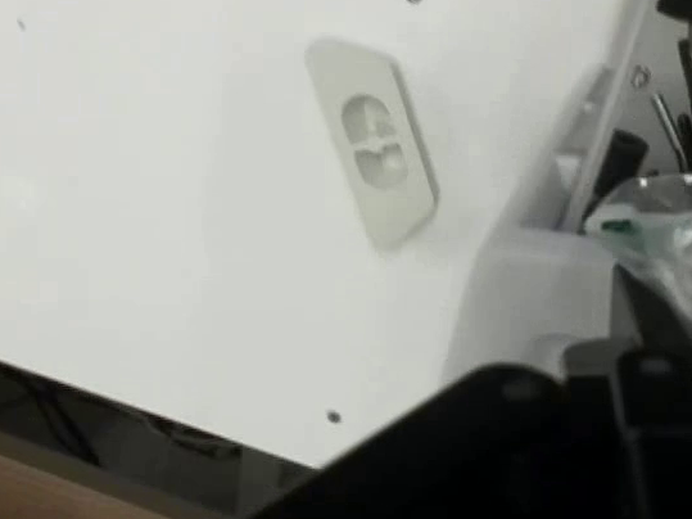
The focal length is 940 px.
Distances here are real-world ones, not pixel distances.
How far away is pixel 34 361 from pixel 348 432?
0.597 feet

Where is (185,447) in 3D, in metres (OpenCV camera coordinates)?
(-0.272, 0.328, 1.709)

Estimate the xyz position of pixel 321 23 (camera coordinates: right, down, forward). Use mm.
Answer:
(-9, -96, 395)

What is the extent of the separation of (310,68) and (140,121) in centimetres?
9.1

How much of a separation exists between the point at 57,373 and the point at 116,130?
16.2 centimetres

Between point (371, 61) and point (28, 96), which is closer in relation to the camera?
point (371, 61)

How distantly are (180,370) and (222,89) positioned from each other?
0.539 ft

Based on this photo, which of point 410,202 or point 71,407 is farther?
point 71,407

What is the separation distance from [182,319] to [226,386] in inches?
1.68

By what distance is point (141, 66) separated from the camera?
0.436 m

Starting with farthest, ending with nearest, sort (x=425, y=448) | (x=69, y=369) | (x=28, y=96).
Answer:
(x=69, y=369) > (x=28, y=96) > (x=425, y=448)

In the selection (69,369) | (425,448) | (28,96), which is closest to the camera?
(425,448)

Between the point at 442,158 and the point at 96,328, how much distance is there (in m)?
0.222

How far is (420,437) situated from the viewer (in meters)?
0.109

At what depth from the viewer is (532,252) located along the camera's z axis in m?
0.216

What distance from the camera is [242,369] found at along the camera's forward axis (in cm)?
50.1

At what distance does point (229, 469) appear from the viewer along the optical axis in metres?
1.662

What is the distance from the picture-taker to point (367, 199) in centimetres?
40.8

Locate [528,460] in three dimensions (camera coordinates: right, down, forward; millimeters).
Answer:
(22, 25, 113)

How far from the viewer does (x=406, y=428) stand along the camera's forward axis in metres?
0.112

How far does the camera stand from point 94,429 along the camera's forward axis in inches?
68.00

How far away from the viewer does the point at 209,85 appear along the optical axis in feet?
1.403

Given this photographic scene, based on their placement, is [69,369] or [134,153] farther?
[69,369]
